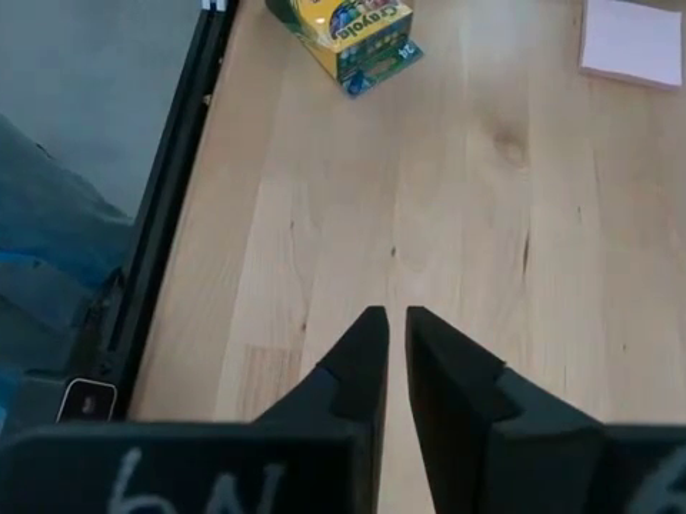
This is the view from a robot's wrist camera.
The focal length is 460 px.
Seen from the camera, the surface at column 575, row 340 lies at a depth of 28.9 cm.
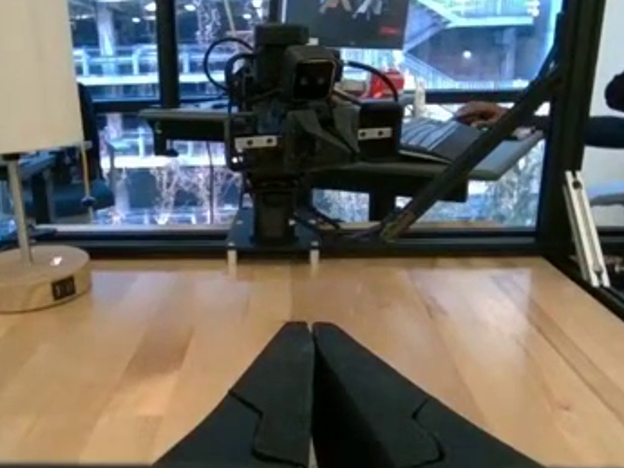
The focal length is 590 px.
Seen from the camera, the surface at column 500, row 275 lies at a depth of 72.6 cm.
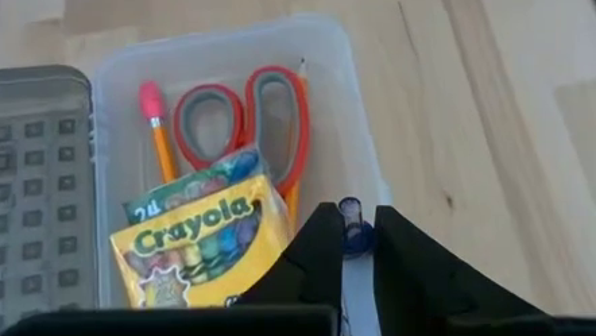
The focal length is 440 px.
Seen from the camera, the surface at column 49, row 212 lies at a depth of 24.4 cm.
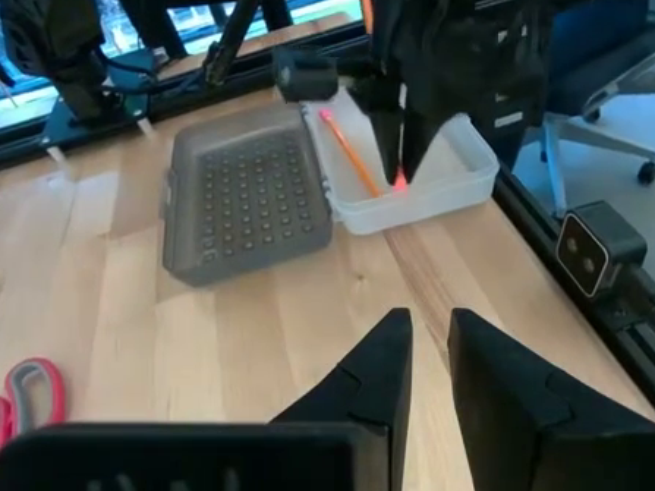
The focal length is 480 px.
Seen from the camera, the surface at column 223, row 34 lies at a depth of 56.8 cm.
